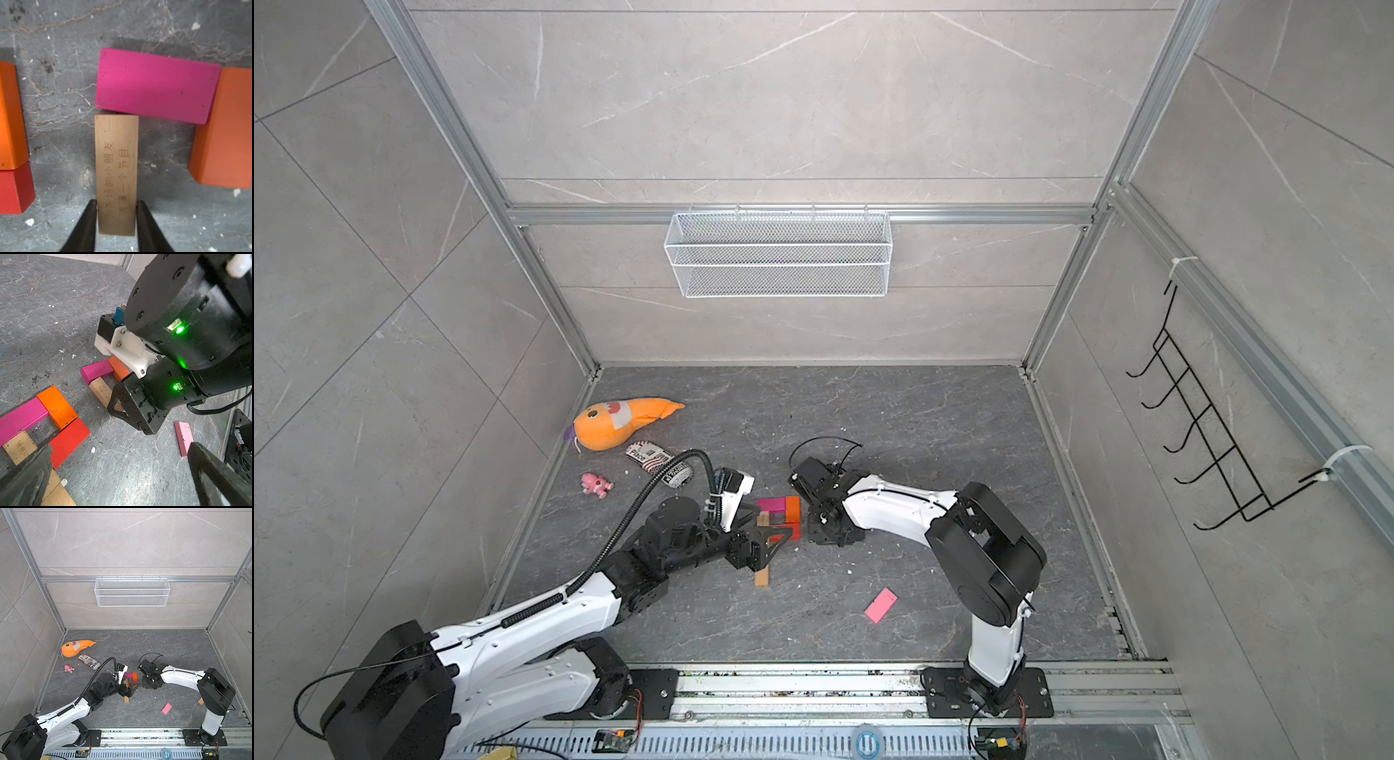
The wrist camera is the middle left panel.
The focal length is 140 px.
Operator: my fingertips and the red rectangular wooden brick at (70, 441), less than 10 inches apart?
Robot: yep
